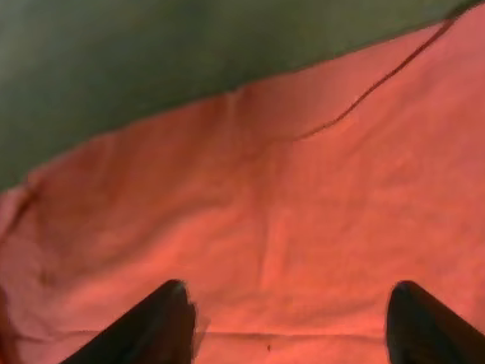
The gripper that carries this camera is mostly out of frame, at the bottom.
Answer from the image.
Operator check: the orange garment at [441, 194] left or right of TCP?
Relative to the end effector, the orange garment falls on the right.
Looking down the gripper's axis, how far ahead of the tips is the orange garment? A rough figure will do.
To be level with the orange garment, the gripper must still advance 109 millimeters.
